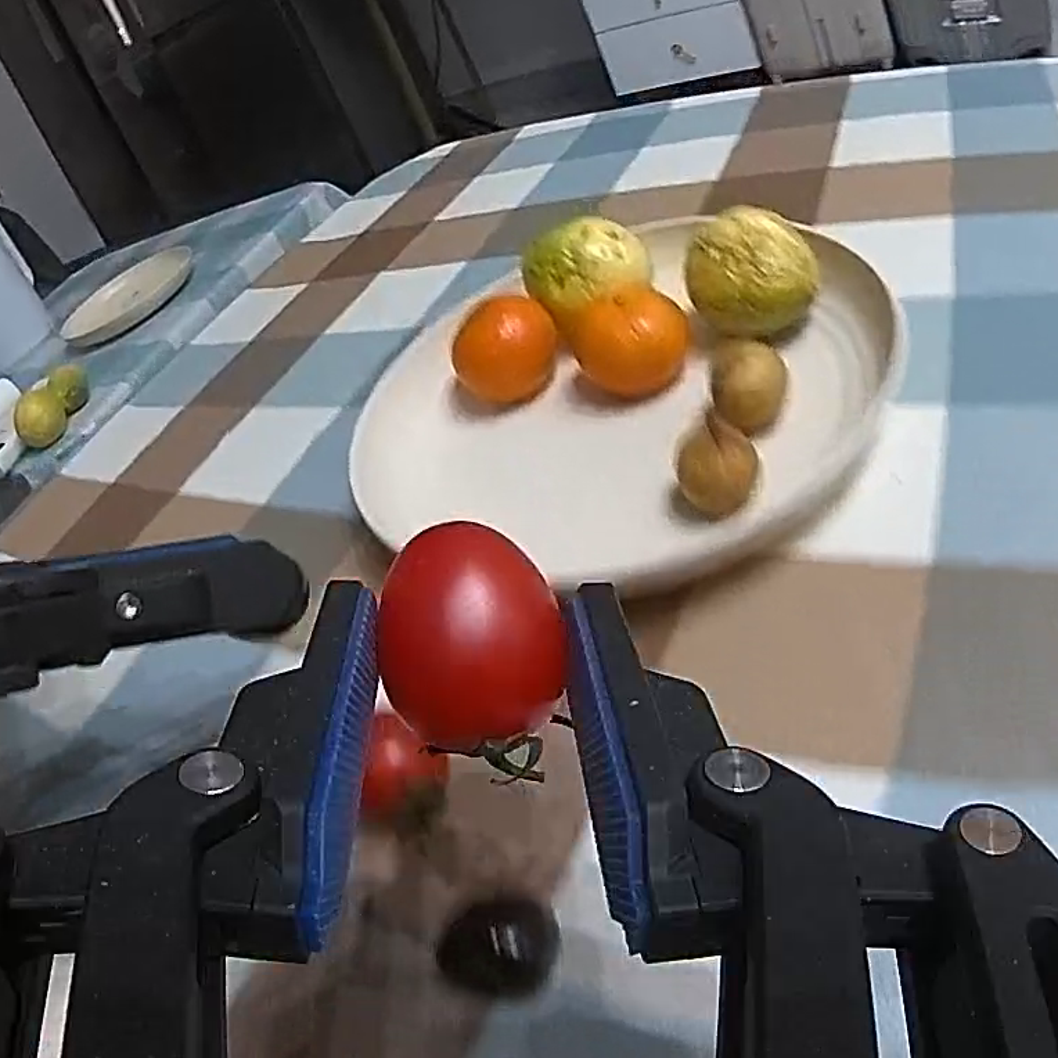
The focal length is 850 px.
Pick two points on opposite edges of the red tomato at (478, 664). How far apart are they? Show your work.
Physical size ≈ 3.4 cm
Edge pixels: (431, 526), (505, 741)
Size in pixels = √((505 - 431)² + (741 - 526)²) = 227 px
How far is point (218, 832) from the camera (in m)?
0.070
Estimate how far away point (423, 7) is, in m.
2.199
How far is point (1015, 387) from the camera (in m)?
0.232
